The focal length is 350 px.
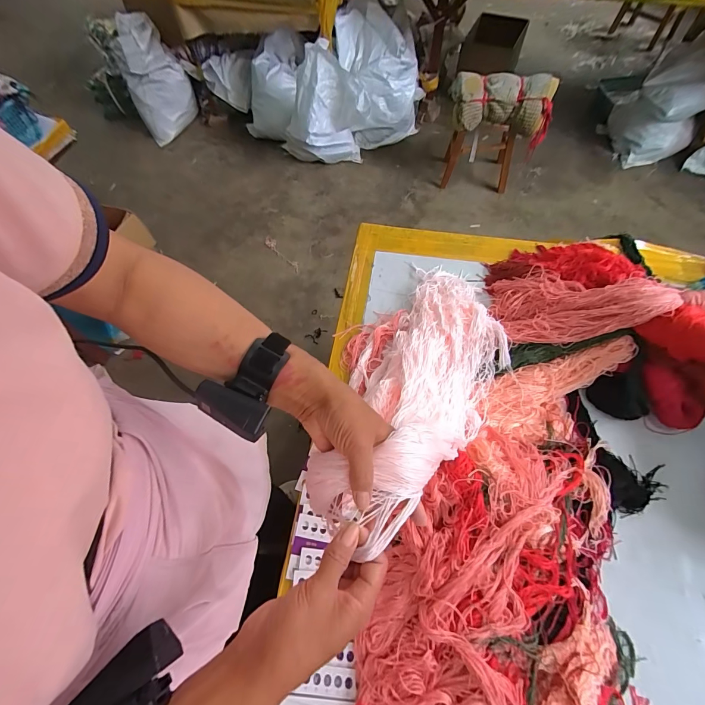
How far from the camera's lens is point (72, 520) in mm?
178

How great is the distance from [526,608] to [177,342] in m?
0.516

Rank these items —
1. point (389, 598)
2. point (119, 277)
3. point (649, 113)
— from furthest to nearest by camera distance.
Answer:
point (649, 113), point (389, 598), point (119, 277)

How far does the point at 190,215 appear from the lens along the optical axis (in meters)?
1.914

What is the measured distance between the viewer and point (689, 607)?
476 millimetres

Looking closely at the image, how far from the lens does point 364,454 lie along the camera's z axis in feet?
1.012

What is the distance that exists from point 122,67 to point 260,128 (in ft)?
2.684

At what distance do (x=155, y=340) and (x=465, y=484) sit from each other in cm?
41.2

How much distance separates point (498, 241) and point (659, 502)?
55.4cm

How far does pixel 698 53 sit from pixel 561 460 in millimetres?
2285

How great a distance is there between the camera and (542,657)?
421 millimetres

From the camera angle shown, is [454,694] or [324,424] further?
[454,694]

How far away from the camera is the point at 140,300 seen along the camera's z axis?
0.302 m

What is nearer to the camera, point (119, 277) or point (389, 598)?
point (119, 277)

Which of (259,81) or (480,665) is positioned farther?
(259,81)

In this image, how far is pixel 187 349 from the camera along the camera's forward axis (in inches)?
12.67

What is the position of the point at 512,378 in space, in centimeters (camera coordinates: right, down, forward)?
(27.6, 4.6, 59.7)

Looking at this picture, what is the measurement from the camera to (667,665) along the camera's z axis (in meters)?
0.447

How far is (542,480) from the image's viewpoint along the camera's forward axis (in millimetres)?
485

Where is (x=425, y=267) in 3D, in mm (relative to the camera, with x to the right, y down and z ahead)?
(160, -187, 758)

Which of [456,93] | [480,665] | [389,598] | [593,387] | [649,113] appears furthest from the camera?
[649,113]

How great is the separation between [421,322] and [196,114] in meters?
2.387

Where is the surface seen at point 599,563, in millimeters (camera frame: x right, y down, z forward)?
(349, 298, 488)
